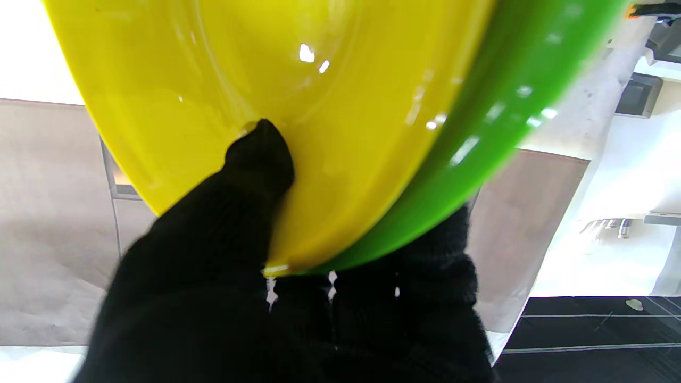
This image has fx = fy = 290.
Now determine: the spot at <585, 237> or the spot at <560, 130>, which is farther from the camera? Answer in a sentence. -> Seen from the camera, of the spot at <585, 237> and the spot at <560, 130> the further one is the spot at <585, 237>.
What's the as-the-crow-flies distance from the spot at <628, 285> to the spot at <632, 114>? Answer in a sentence. -> The distance from the spot at <628, 285> to the spot at <632, 114> is 39.2 in.
I want to know how far the spot at <67, 187> is from the spot at <603, 67>. Reply in plain English. -> Straight-line distance, the spot at <67, 187> to the spot at <603, 67>: 36.7 in.
How far from the spot at <610, 92> is the spot at <560, 130>? Answer in a sentence. -> The spot at <560, 130> and the spot at <610, 92> sit about 3.8 in from each other.
